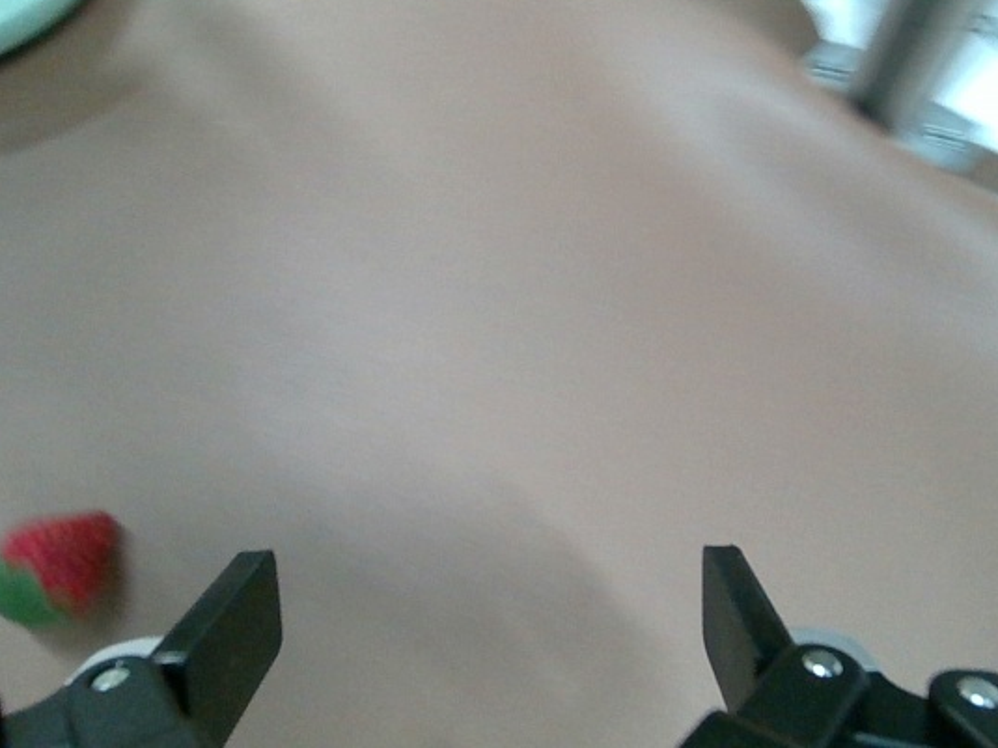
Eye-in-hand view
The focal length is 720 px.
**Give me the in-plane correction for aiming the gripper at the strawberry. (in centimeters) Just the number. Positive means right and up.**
(-13.4, -2.6)

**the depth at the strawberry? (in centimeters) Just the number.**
20.8

